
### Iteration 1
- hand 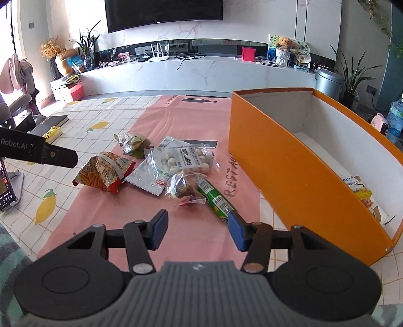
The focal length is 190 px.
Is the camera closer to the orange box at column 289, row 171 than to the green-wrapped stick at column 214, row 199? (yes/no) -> Yes.
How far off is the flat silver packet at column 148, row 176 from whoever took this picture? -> Roughly 288 mm from the viewpoint.
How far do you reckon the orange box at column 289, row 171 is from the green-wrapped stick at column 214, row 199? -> 102 mm
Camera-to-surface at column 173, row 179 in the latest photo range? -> Maybe 253 mm.
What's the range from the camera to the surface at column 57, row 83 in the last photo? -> Maybe 1678 mm.

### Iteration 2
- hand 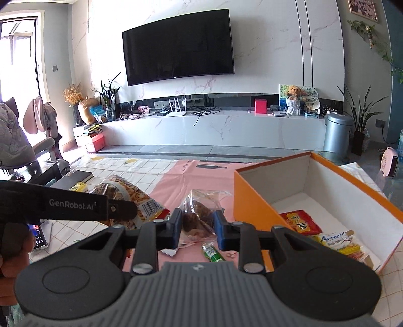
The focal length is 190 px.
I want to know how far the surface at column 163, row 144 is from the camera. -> Somewhere near 1992 mm.
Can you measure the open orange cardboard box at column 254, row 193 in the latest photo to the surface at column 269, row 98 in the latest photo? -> They're about 1764 mm apart.
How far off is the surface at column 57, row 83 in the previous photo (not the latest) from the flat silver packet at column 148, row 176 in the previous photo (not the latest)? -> Roughly 2459 mm.
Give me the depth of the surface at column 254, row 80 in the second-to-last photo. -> That's 1495 mm.
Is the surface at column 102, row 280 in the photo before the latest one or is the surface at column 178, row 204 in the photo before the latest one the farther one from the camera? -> Farther: the surface at column 178, row 204 in the photo before the latest one
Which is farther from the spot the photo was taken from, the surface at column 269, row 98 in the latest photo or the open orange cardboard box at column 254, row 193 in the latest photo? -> It's the surface at column 269, row 98 in the latest photo.
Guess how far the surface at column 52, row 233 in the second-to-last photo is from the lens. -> Somewhere near 216 mm.
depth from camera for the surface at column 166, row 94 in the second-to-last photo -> It's about 1633 mm away.
